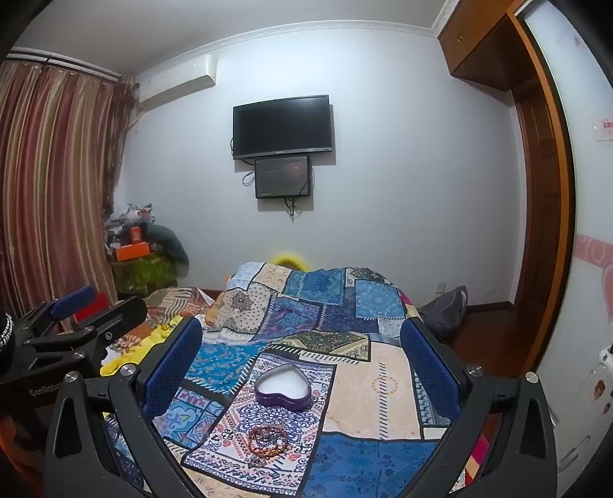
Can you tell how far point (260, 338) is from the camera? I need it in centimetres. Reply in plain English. 69 centimeters or so.
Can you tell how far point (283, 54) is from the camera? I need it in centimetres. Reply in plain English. 143 centimeters or so.
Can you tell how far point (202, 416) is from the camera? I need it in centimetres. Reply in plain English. 31 centimeters or so.
